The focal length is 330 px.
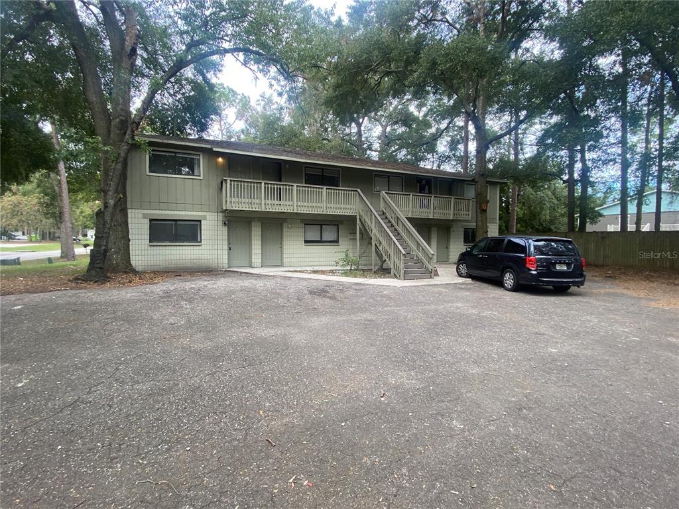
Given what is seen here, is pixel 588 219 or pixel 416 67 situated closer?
pixel 416 67

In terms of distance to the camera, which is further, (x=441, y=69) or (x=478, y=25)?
(x=478, y=25)

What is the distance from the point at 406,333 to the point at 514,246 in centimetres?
596

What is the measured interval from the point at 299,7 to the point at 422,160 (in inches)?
707

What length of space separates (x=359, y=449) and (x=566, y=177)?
977 inches

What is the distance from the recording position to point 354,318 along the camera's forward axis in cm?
593

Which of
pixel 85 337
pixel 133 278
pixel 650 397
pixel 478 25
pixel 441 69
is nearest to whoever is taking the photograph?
pixel 650 397

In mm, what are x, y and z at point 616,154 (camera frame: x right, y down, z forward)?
(13821, -4982, 16312)

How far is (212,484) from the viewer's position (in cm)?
195

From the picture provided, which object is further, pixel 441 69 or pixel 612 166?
pixel 612 166

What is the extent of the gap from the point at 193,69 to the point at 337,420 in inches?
596

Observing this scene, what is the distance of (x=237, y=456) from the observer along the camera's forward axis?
220 cm

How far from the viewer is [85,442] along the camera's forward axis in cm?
234

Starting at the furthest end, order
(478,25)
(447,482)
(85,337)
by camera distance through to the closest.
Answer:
1. (478,25)
2. (85,337)
3. (447,482)

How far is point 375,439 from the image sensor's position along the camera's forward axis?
239 cm

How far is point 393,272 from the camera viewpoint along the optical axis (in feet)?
38.5

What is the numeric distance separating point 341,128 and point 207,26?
19420mm

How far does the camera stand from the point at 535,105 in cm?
1517

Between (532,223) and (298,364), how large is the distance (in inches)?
1218

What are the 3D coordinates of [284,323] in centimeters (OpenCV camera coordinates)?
(-92, 117, 550)

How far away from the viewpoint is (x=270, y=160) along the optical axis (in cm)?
1505

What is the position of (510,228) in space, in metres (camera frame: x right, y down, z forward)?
(13.10, -1.96, 25.08)

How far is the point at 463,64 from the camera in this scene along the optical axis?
13.0 m
